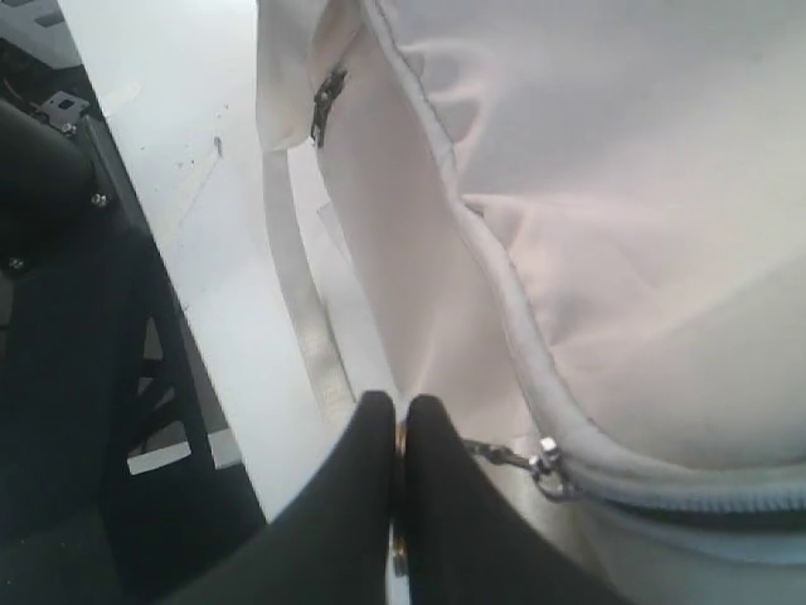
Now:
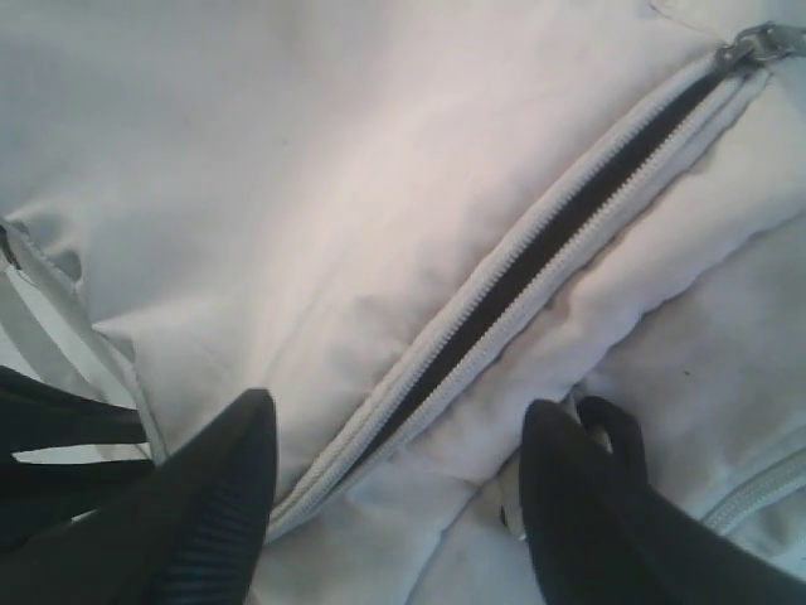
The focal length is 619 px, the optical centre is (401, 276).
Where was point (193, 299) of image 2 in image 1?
[603, 206]
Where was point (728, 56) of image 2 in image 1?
out of view
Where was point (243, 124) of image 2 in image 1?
[709, 36]
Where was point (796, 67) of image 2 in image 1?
out of view
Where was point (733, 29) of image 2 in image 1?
out of view
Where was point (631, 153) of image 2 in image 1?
out of view
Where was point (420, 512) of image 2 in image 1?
out of view
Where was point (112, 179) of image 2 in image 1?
[535, 46]
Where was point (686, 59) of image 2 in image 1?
out of view
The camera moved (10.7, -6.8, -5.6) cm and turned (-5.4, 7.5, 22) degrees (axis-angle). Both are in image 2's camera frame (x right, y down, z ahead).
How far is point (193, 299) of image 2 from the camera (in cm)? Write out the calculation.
Same point in image 1: (603, 206)
Lens distortion: small
Without the rotation = (603, 206) rotated by (5.4, -7.5, -22) degrees = (471, 95)
Disparity in x = 471 − 193 = 278 px
Pixels from centre = 471 − 401 = 70 px
Depth = (focal length × move right − pixels from centre × move ahead) ÷ disparity = (619 × 10.7 − 70 × (-5.6)) ÷ 278 = (6623.3 − (-392)) ÷ 278 = 7015.3 ÷ 278 = 25.2 cm
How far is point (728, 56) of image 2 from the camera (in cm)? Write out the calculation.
Same point in image 1: out of view, so can't triangulate
Estimated depth ≈ 14.9 cm
